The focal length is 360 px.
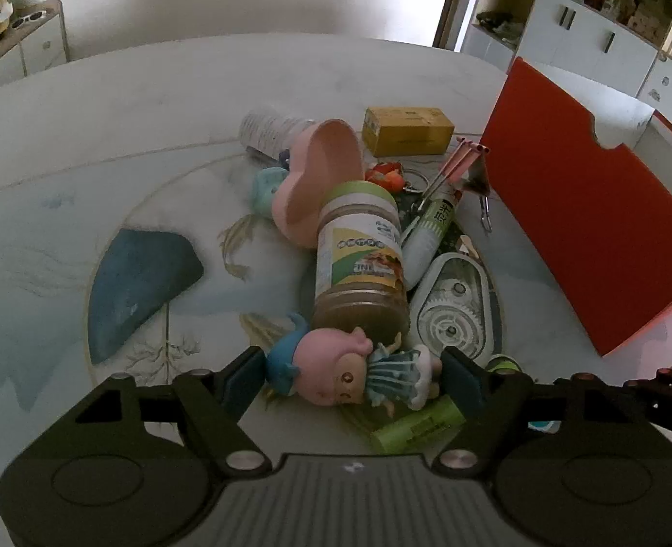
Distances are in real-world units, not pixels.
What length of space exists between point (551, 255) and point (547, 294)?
0.03m

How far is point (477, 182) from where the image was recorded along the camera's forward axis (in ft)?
0.76

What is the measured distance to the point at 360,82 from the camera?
37.0cm

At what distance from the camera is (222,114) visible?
0.29 metres

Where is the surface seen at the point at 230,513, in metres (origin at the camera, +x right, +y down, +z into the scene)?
(-0.018, 0.039, 0.047)

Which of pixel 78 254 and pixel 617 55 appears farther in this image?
pixel 617 55

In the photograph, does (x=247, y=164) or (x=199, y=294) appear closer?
(x=199, y=294)

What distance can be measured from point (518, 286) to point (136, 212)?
0.26 meters

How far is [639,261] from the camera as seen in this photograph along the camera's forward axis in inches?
6.29

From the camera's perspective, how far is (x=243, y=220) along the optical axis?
0.22 m

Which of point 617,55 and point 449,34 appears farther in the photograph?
point 617,55

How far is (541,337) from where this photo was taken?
19.7cm

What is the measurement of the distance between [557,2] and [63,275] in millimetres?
2278

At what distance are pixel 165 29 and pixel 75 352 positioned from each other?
3.337 ft

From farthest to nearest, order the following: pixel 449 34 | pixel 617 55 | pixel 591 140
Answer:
pixel 617 55 → pixel 449 34 → pixel 591 140

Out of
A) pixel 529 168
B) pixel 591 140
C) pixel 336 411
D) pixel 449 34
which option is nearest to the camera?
pixel 336 411

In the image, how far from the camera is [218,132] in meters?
0.28

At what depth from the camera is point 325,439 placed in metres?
0.15

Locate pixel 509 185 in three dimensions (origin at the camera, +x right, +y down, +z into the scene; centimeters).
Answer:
(14.1, -7.2, 26.5)

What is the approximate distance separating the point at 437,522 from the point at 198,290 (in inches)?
6.67

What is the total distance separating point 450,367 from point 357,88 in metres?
0.34

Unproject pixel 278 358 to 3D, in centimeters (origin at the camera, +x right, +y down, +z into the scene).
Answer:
(-2.1, 3.0, 12.5)

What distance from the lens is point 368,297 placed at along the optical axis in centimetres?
13.8
